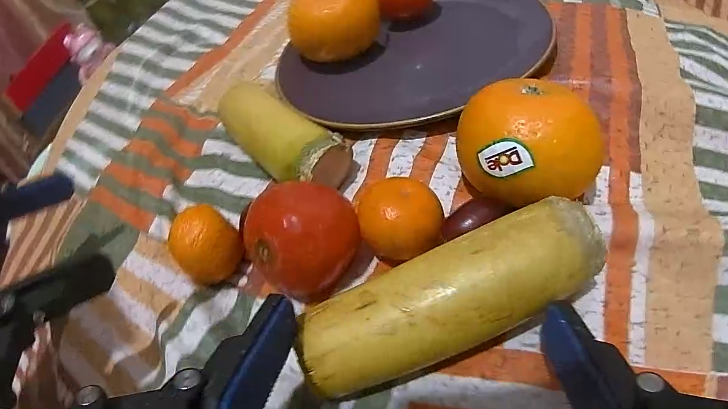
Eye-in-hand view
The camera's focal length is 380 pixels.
Am I right that the large red tomato at column 300, row 238 is wider than 1 inch? Reply YES or NO.
YES
Which of these is closer to the viewer: the small dark plum at column 472, row 216 or the purple plate at column 458, row 60?
the small dark plum
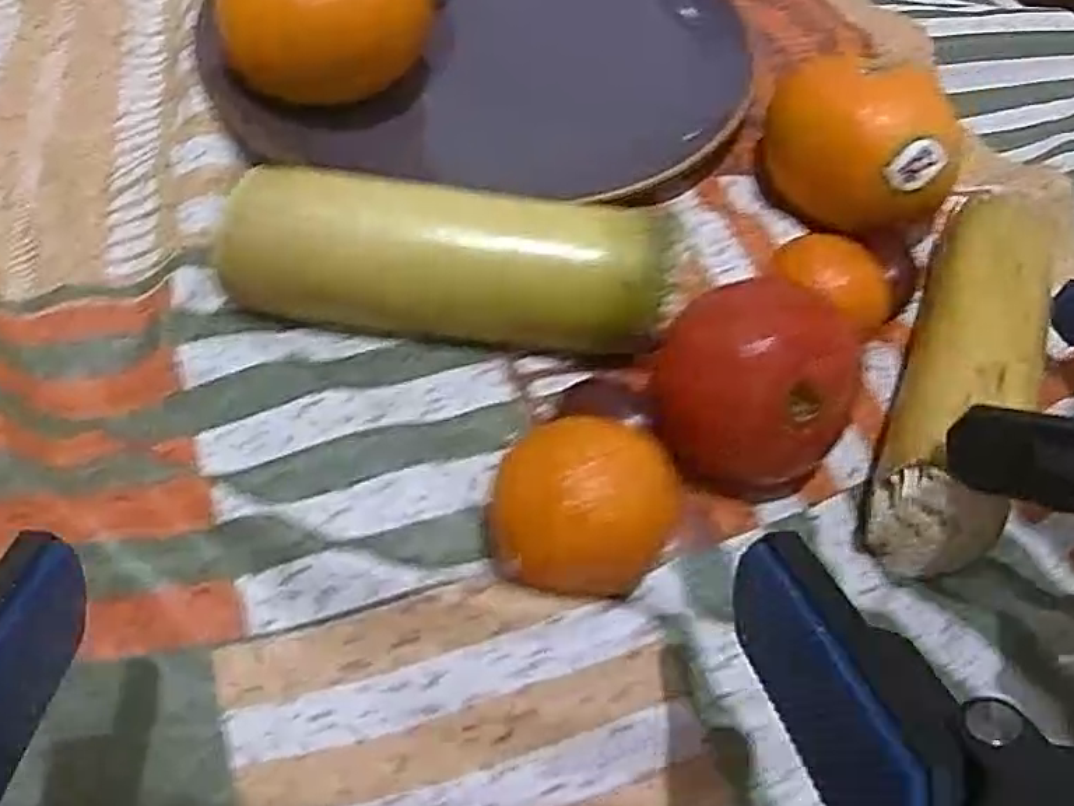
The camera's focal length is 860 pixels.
Am I right that the long yellow-green fruit at column 437, row 277 is wider than 3 inches? Reply YES or NO.
NO
Which of these is closer to the viewer: the small orange at column 588, row 505 or the long yellow-green fruit at column 437, row 277?
the small orange
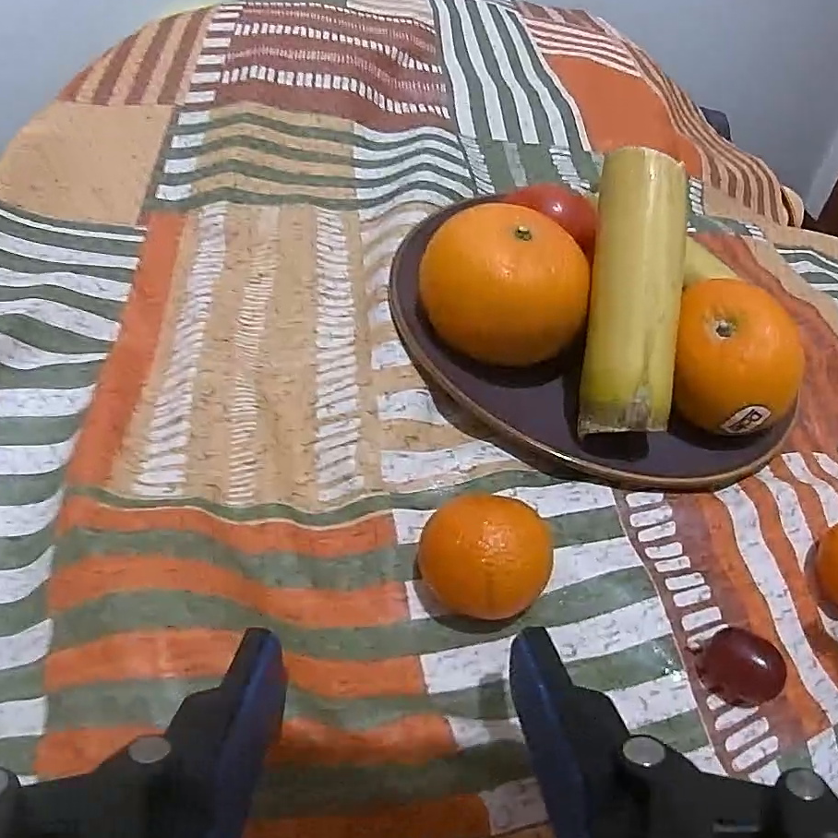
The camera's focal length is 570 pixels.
Am I right that the small mandarin at column 484, row 556 is wider than 2 inches? Reply YES or NO.
NO
Which of these is closer to the viewer: the small mandarin at column 484, row 556 or the patchwork cloth at column 29, row 382?
the small mandarin
